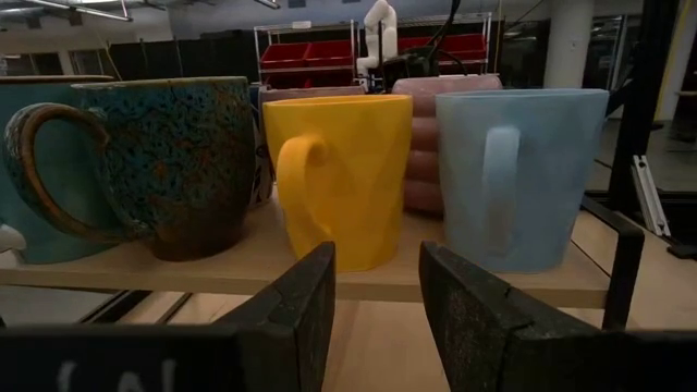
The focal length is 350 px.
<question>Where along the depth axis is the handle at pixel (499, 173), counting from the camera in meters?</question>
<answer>0.157</answer>
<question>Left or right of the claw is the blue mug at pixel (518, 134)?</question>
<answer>right</answer>
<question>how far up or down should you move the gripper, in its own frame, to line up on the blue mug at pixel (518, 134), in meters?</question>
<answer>up: 0.028</answer>
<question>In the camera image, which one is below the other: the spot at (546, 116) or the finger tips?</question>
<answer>the finger tips</answer>
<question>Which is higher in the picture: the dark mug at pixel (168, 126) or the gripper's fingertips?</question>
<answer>the dark mug at pixel (168, 126)</answer>
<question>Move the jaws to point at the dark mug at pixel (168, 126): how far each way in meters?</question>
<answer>left: 0.111, then up: 0.027</answer>
